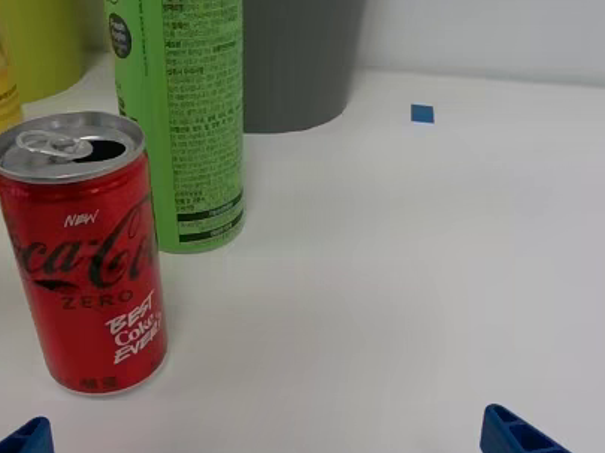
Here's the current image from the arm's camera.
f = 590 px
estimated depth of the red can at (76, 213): 18.9 cm
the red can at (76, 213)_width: 4.9 cm
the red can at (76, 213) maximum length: 11.0 cm
